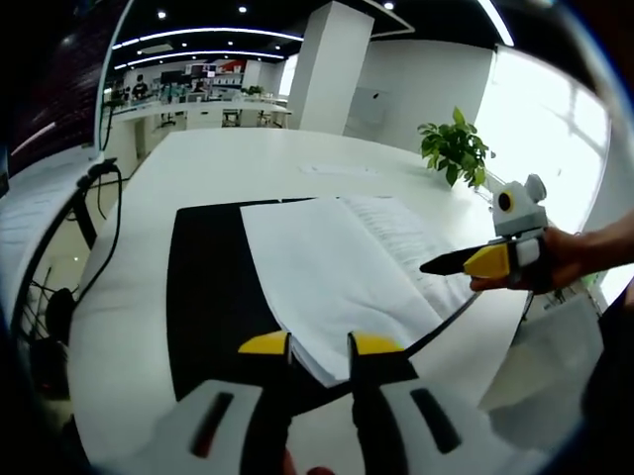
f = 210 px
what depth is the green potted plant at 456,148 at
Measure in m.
I'd estimate 0.722 m.
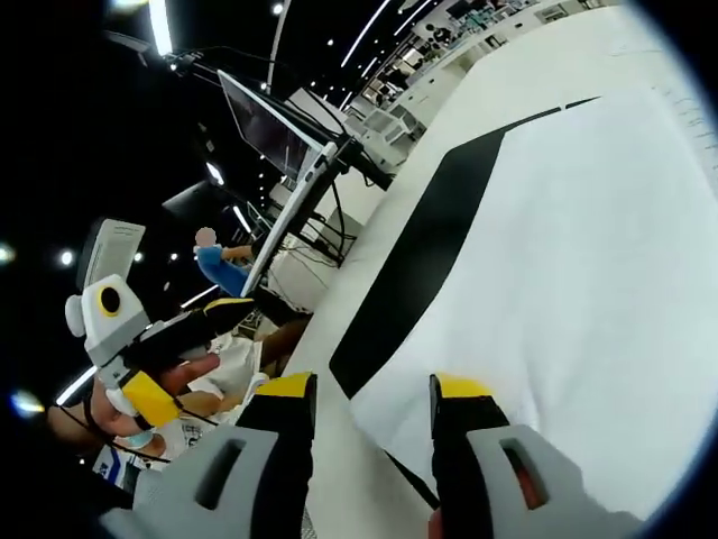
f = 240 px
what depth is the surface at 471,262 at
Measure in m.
I'd estimate 0.149 m.
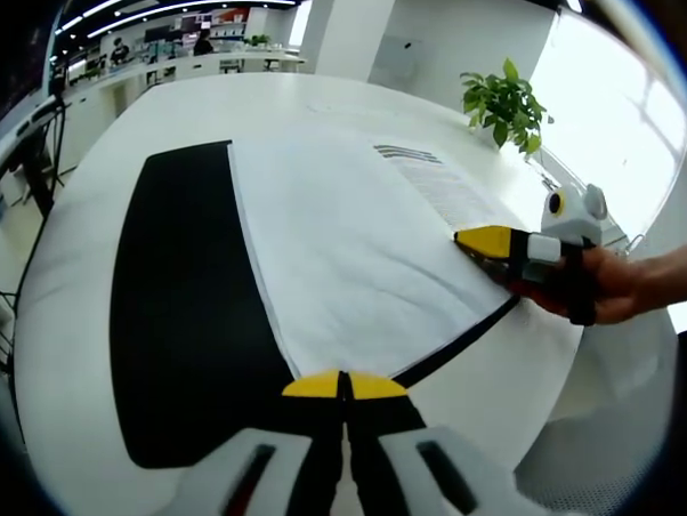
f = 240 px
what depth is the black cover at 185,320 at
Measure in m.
I'd estimate 0.116 m.
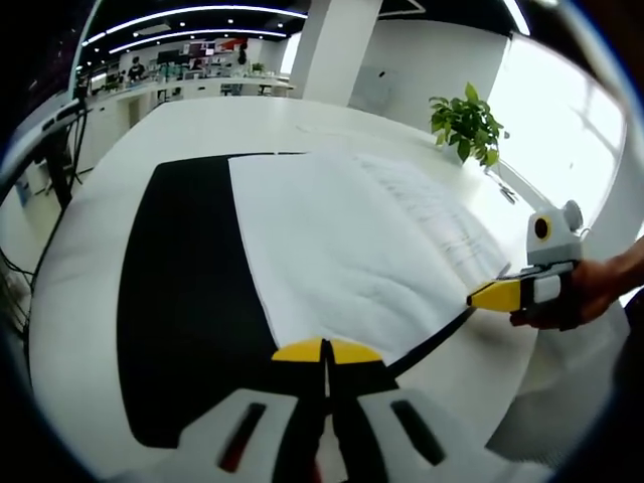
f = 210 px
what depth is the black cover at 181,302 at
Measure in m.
I'd estimate 0.113 m.
